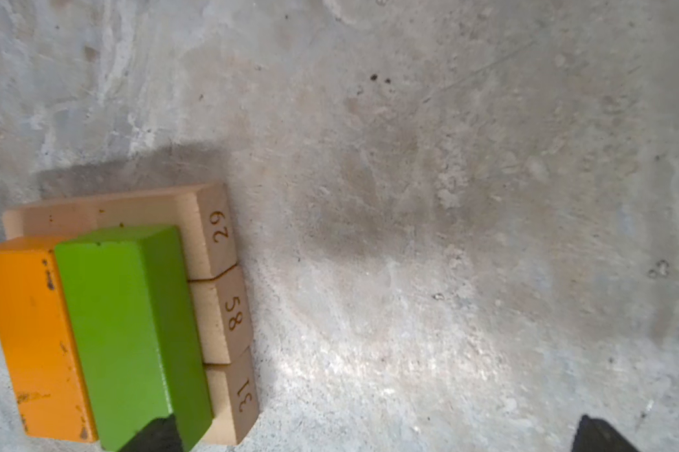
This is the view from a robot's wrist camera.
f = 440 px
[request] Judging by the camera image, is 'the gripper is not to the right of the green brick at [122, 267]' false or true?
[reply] false
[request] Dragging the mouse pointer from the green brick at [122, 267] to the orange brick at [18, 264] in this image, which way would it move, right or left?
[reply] left
